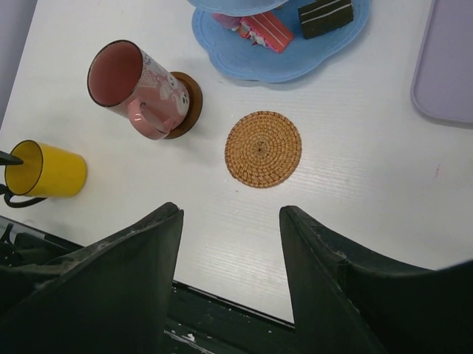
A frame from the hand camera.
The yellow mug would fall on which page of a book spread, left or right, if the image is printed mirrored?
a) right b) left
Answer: a
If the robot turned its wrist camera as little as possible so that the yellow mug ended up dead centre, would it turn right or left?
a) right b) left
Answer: b
